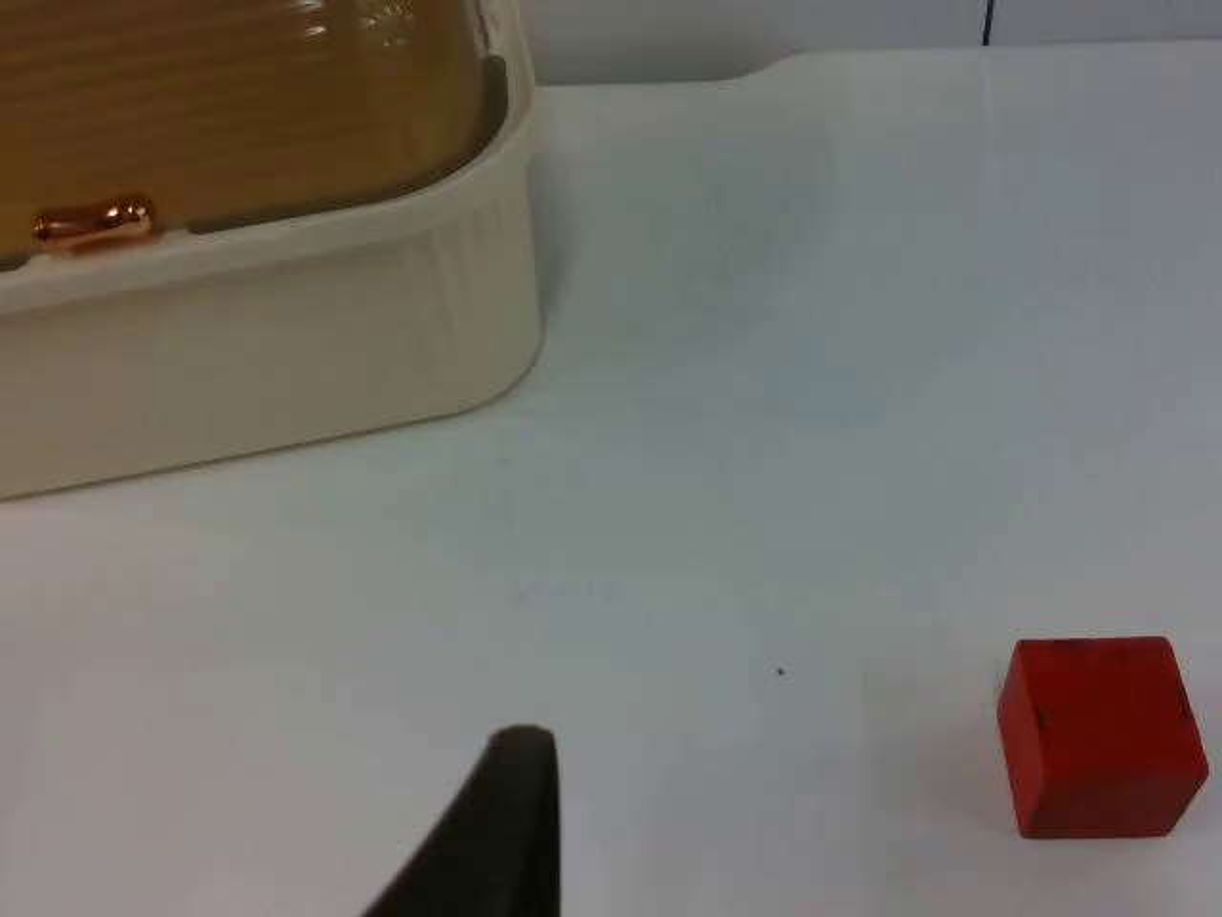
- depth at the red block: 367 millimetres
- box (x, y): (270, 363)
